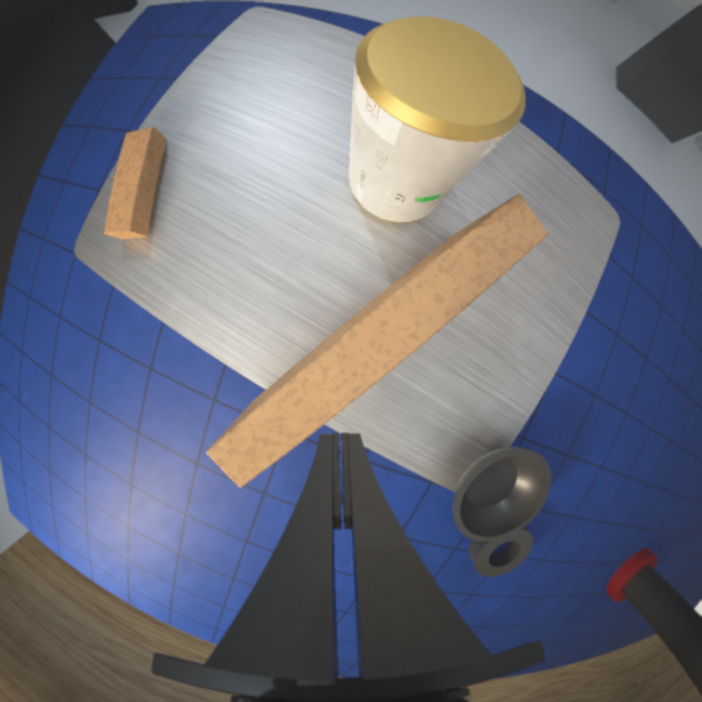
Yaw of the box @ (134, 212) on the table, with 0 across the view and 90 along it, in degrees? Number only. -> 85
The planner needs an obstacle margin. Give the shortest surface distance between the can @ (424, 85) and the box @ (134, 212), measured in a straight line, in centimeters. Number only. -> 14.7
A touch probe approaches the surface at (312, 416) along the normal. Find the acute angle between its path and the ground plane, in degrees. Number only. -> 90
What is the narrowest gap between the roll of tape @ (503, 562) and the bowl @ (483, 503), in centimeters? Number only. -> 1.3
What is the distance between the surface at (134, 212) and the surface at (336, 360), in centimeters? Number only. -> 18.4
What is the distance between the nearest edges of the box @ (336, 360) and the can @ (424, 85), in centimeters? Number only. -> 2.1
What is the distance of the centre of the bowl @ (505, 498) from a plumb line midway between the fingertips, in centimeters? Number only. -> 14.8
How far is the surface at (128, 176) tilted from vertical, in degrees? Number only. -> 90
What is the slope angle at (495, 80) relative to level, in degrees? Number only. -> 0
